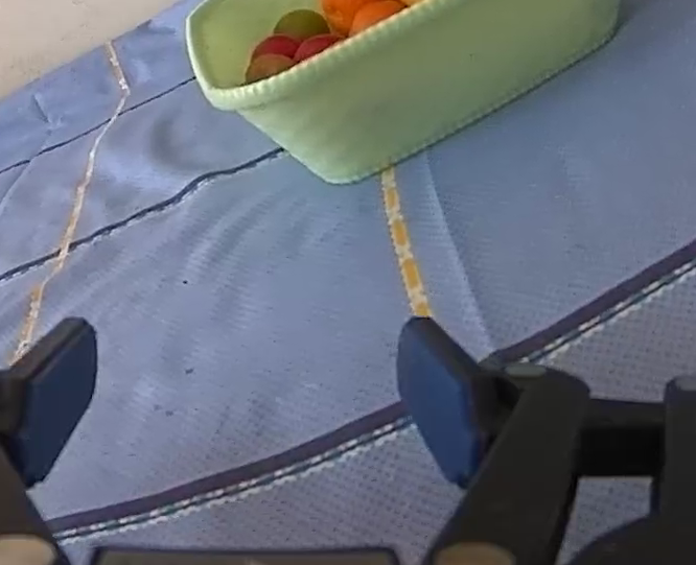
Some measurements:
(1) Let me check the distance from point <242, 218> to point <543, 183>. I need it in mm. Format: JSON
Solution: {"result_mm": 117}
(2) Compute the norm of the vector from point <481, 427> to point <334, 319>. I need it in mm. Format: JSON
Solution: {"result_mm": 138}
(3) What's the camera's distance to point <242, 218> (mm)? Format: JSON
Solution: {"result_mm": 293}
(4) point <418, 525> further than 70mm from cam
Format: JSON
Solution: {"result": true}
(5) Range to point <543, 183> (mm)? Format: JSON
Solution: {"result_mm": 231}
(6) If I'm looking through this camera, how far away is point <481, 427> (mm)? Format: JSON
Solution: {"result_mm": 93}
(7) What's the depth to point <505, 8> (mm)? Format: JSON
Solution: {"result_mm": 239}
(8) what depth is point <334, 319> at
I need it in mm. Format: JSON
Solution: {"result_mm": 229}
